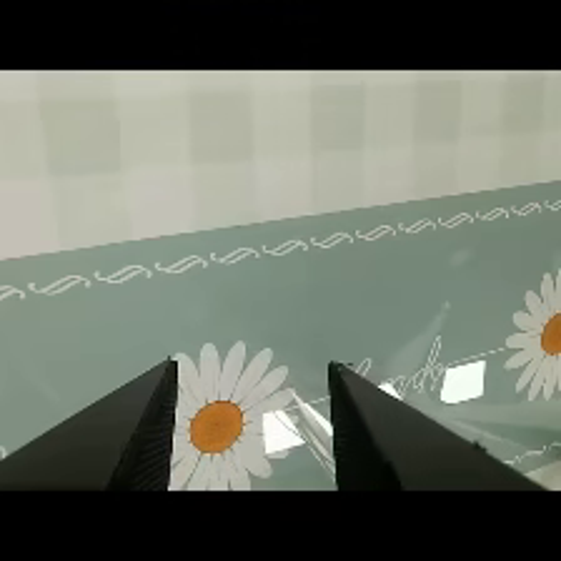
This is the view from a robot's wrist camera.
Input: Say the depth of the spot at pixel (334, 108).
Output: 0.369 m.
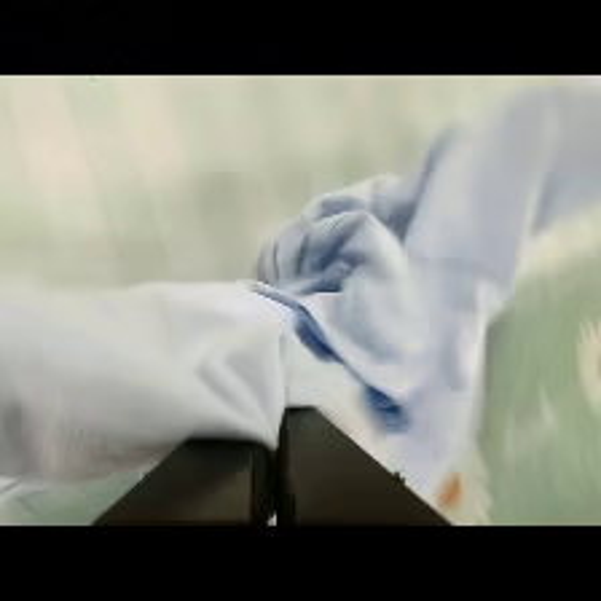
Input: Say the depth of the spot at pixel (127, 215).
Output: 0.438 m.
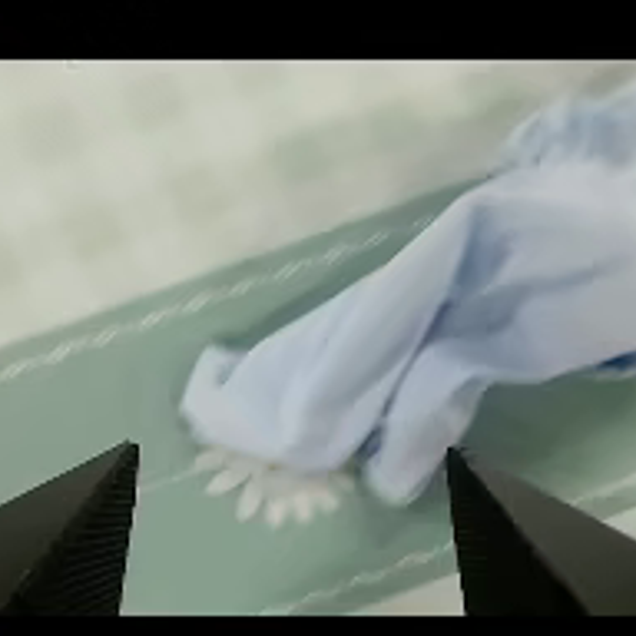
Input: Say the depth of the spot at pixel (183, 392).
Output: 0.547 m.
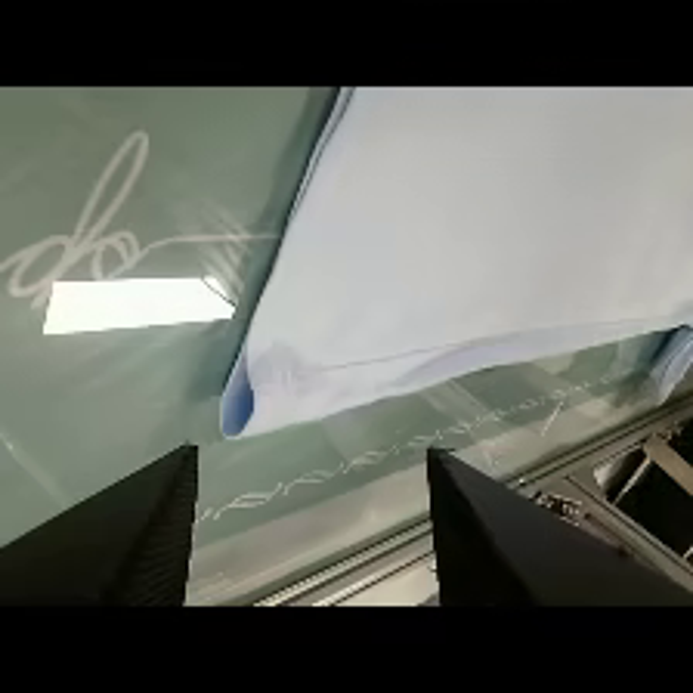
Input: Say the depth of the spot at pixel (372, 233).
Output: 0.236 m.
